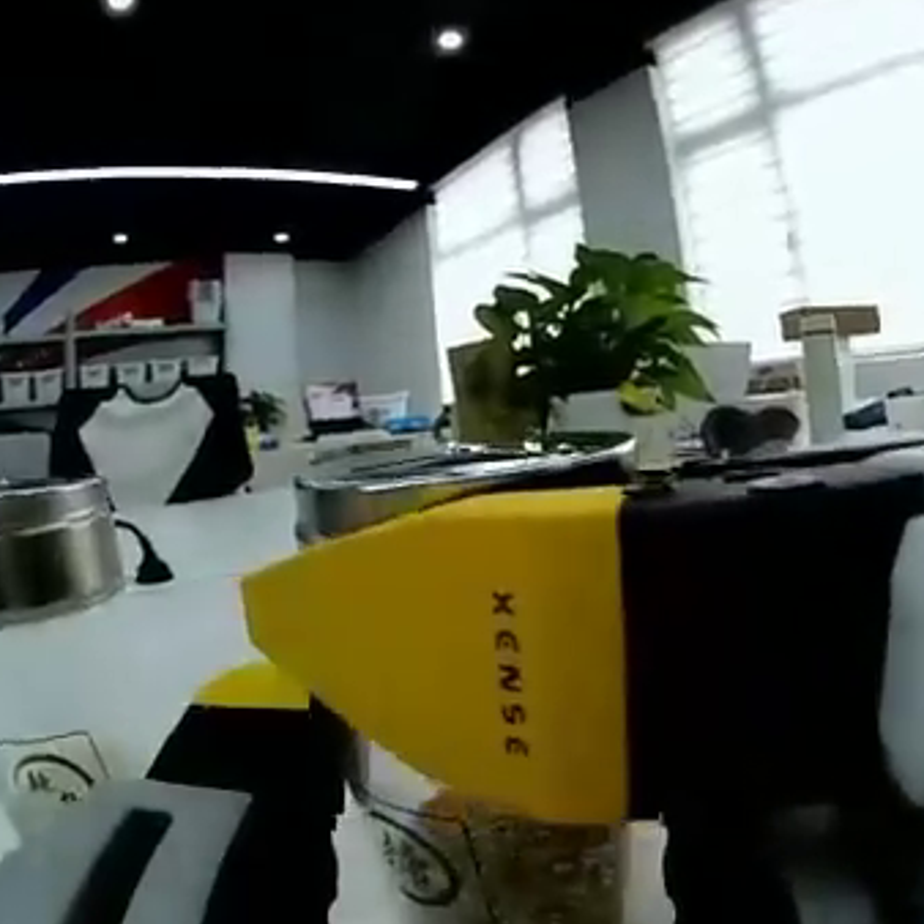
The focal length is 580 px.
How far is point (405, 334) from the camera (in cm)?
488.9
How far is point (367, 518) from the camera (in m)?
0.069
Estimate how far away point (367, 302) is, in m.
5.455
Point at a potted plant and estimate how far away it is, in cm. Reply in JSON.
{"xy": [597, 340], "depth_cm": 86.0}
